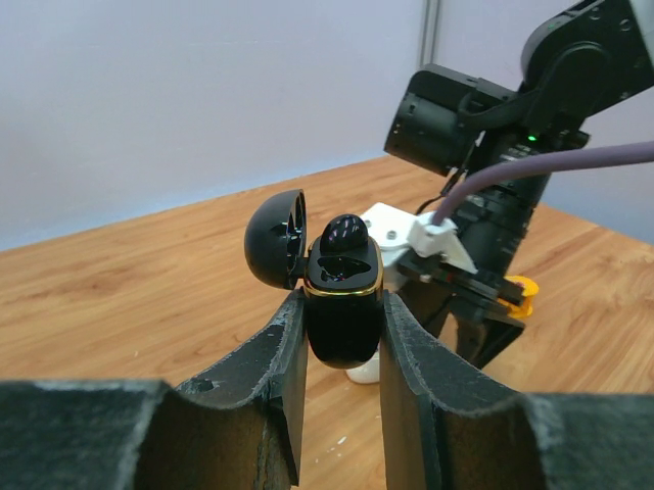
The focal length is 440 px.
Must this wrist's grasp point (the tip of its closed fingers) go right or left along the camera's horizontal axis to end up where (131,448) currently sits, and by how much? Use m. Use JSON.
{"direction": "left", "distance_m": 0.021}

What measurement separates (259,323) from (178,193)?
34.7cm

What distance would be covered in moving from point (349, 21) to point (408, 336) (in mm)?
809

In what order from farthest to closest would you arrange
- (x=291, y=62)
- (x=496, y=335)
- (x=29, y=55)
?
(x=291, y=62)
(x=29, y=55)
(x=496, y=335)

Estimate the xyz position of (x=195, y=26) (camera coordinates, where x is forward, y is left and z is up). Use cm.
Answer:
(64.3, 18.7, 31.4)

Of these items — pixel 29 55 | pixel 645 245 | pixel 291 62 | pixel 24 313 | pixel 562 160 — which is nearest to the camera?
pixel 562 160

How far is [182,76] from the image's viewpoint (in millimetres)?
660

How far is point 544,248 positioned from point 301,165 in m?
0.46

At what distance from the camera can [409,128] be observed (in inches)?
12.12

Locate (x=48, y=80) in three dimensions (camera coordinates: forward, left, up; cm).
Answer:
(56.8, 34.7, 20.6)

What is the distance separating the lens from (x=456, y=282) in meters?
0.28

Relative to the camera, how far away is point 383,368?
86 mm

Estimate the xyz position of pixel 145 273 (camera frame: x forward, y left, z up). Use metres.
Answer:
(0.553, 0.221, -0.035)

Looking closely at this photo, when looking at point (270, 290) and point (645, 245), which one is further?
point (645, 245)

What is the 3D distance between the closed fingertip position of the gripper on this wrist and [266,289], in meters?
0.39

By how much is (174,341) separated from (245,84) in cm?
45.0

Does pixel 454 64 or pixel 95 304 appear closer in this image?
pixel 95 304

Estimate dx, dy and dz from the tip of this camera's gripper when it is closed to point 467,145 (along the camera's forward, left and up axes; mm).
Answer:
(154, -91, 88)

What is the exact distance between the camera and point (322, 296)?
115 mm

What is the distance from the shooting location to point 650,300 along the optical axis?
1.697 feet

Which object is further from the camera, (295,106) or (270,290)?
(295,106)

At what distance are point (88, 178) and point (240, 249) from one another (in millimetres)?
244

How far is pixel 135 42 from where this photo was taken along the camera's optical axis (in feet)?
1.99

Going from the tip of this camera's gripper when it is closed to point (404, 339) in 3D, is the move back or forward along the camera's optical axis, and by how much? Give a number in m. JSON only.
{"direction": "back", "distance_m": 0.051}

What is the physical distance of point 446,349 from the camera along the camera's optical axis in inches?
3.52

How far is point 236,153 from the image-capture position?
0.76 metres

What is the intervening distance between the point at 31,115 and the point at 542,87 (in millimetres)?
593
